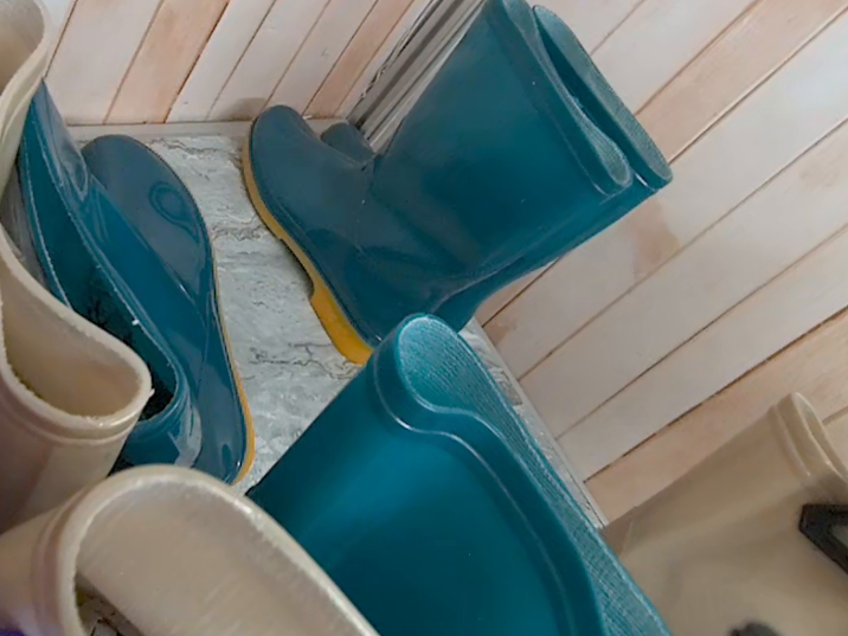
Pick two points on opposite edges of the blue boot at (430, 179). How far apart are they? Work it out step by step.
Real size ≈ 27.5 cm
Edges: (297, 257), (603, 79)
Apparent size = √((603 − 297)² + (257 − 79)²) = 354 px
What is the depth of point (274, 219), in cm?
67.8
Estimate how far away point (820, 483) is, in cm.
43.2
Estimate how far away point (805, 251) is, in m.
0.694
